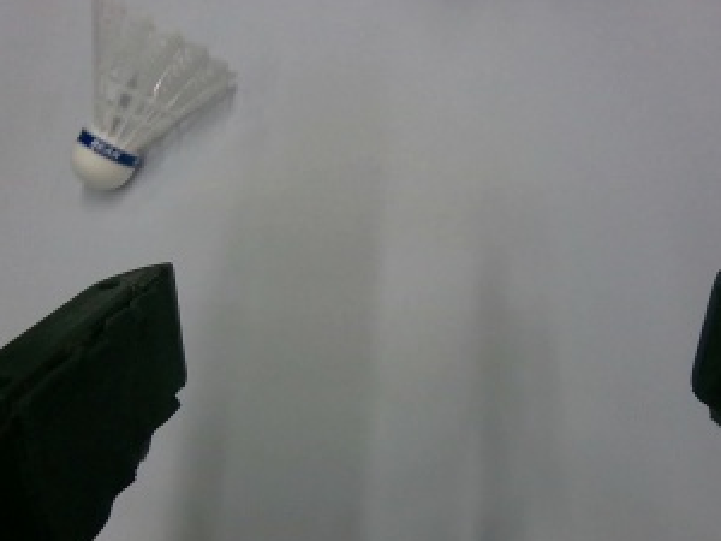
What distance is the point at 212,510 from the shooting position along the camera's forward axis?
197 mm

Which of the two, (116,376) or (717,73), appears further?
(717,73)

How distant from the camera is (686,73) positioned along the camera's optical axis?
21.6 cm

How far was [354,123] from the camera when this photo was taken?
239 millimetres

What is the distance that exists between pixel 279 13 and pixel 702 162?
21.0 cm

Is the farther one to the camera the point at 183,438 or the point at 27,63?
the point at 27,63

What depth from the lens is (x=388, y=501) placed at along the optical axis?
0.612 feet

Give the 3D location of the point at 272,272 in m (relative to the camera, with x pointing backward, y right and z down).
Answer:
(-0.223, -0.037, 0.001)

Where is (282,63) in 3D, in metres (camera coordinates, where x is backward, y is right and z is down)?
(-0.257, -0.038, -0.101)

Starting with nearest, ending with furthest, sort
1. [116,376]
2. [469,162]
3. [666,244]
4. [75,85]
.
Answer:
[116,376] < [666,244] < [469,162] < [75,85]

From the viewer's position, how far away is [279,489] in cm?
19.5

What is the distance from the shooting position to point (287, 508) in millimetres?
192

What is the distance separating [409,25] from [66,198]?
18.4 centimetres

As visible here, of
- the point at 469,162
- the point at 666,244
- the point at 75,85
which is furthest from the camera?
the point at 75,85

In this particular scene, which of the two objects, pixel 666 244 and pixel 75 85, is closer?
pixel 666 244

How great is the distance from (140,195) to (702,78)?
25.5 cm

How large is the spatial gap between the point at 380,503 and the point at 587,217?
136 millimetres

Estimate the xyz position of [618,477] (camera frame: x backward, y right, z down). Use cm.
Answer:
(-17.5, 8.9, 7.1)

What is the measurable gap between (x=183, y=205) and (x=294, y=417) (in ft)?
0.357

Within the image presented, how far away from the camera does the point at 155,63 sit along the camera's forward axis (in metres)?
0.215

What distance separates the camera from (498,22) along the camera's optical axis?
24.2 centimetres

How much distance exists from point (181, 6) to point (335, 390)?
0.220 metres

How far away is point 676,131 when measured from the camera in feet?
0.686
